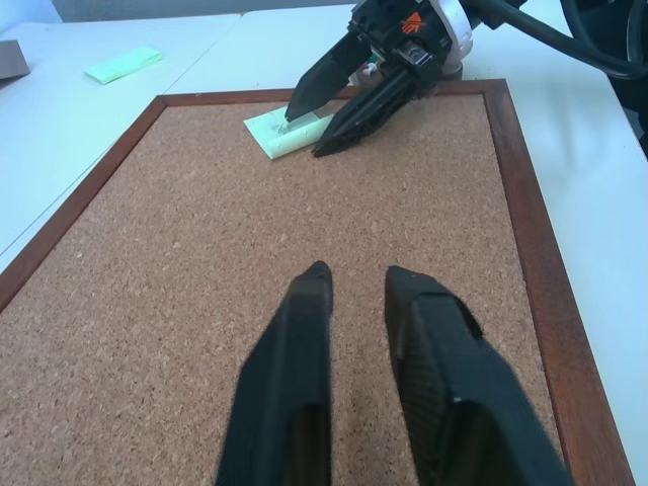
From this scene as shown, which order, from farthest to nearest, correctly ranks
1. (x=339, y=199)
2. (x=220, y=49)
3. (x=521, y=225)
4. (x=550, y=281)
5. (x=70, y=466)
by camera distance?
(x=220, y=49)
(x=339, y=199)
(x=521, y=225)
(x=550, y=281)
(x=70, y=466)

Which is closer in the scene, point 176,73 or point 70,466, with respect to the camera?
point 70,466

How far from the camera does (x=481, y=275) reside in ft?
0.603

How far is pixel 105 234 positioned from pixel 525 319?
0.752ft

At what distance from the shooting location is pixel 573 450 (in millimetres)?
132

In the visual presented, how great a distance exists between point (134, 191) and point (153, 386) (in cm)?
14.6

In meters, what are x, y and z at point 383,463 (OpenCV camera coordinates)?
(0.020, 0.075, 0.137)

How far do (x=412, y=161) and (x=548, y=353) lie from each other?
0.136m

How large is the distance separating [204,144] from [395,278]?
0.245 meters

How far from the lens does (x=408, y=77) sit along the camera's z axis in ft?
0.779

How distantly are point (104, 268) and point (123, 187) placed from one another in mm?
74

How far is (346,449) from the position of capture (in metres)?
0.141

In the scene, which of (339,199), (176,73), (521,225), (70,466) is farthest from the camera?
(176,73)

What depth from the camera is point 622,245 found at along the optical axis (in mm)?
199

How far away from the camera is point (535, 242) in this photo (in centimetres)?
19.4

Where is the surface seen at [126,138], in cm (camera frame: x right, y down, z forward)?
(-15.6, -8.4, 31.0)

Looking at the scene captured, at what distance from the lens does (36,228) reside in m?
0.266

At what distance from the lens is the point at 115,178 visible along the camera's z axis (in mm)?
276

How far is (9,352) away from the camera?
0.611ft

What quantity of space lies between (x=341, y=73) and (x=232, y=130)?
9.1 cm

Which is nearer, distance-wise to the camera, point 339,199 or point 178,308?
point 178,308

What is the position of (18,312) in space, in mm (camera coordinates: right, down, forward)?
(-158, 34, 203)
